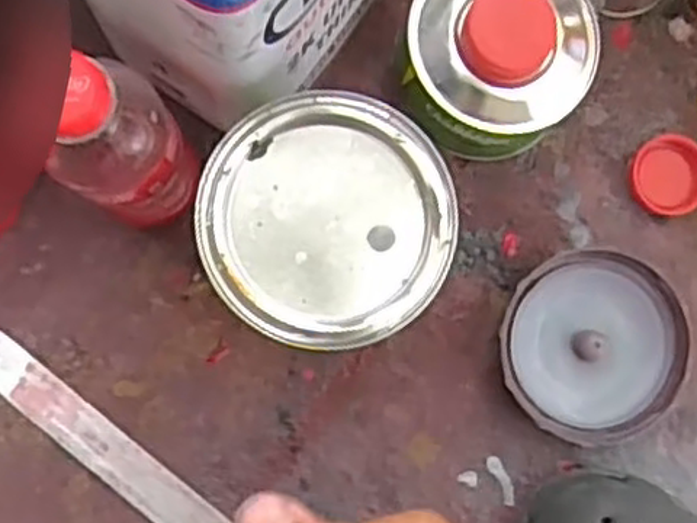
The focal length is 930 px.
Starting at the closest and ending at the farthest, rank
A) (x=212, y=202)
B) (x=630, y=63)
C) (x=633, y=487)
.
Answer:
(x=212, y=202) < (x=633, y=487) < (x=630, y=63)

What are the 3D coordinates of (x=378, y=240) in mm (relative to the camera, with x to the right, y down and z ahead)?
(13, -9, 409)

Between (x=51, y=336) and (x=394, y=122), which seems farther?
(x=51, y=336)

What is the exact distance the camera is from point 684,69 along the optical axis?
1.837ft

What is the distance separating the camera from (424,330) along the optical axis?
0.531m

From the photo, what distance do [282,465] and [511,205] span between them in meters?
0.199

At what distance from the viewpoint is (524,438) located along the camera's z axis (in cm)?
52.3

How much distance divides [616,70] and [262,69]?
255mm

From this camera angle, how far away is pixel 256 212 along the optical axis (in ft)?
1.323

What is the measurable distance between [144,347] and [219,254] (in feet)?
0.473

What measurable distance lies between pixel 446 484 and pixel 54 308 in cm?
23.6

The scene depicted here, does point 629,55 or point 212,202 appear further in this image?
point 629,55

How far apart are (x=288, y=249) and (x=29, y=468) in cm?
20.9

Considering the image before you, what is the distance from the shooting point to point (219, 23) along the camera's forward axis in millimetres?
337

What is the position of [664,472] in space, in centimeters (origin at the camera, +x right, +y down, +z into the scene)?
(18.2, 12.2, 52.4)

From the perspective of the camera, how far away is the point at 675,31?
0.564 m

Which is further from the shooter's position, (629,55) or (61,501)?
(629,55)

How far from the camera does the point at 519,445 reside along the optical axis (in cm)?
52.4

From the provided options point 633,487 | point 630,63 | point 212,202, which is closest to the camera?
point 212,202

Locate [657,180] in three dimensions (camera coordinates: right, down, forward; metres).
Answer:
(0.184, -0.048, 0.544)

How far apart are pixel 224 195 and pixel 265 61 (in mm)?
58

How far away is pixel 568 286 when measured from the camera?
0.519 metres

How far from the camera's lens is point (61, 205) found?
51.6cm
